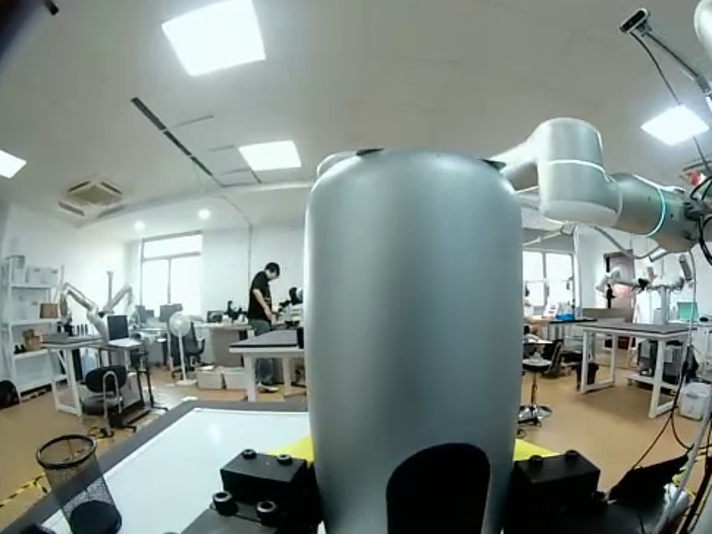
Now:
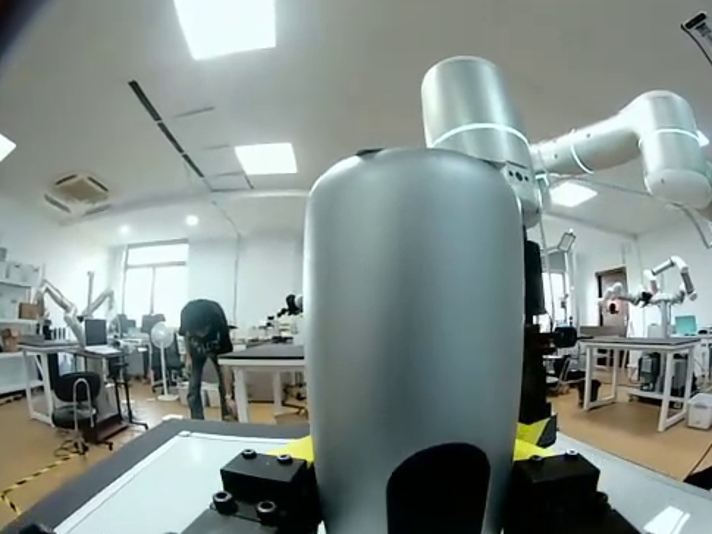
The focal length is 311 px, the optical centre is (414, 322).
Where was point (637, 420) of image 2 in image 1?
[634, 405]
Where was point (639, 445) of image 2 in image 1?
[626, 431]
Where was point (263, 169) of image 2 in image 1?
[269, 165]
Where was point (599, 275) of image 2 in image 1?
[607, 256]
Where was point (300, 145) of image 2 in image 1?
[301, 143]
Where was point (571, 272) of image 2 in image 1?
[579, 253]
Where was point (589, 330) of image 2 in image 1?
[592, 313]
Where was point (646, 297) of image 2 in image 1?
[643, 283]
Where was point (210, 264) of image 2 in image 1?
[224, 253]
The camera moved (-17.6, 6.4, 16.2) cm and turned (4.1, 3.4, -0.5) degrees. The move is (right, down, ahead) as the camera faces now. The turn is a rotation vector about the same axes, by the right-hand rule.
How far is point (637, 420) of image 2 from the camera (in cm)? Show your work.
In image 1: (634, 405)
Lens distortion: too large to triangulate
Depth by eye ≈ 227.0 cm
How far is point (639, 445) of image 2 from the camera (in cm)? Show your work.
In image 1: (626, 431)
Lens distortion: too large to triangulate
Depth by eye ≈ 175.6 cm
